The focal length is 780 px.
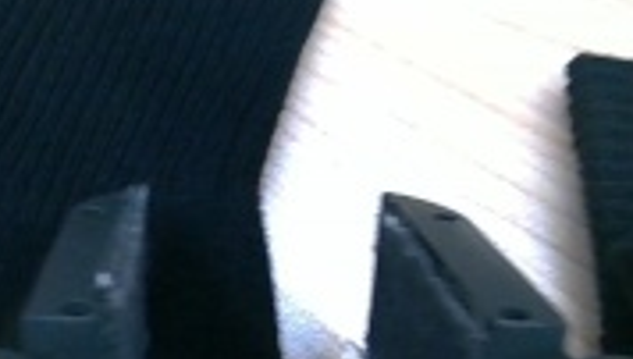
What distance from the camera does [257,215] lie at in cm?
12.5

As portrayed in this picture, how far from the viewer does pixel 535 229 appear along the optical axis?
0.136 metres

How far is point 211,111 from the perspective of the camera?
4.93 inches

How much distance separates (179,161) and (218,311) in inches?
1.09

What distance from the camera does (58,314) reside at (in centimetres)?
6.6

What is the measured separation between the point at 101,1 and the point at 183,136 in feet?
0.110

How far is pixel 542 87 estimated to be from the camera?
5.94 inches

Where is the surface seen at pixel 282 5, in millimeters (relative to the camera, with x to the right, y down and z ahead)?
(-7, -32, 144)

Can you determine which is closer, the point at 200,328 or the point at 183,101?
the point at 200,328

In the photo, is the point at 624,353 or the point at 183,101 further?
the point at 183,101

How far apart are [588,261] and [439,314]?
63mm

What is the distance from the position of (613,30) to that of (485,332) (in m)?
0.105

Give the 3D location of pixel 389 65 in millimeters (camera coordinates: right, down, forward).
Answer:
(13, -21, 149)

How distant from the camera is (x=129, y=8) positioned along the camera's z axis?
136mm

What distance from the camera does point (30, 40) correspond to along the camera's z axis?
0.421ft

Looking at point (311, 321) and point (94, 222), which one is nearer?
point (94, 222)

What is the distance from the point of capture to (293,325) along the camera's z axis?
0.380 ft

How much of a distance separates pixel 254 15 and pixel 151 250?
0.176ft

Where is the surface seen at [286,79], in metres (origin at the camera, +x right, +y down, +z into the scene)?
(-0.006, -0.018, 0.139)

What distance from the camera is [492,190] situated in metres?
0.138
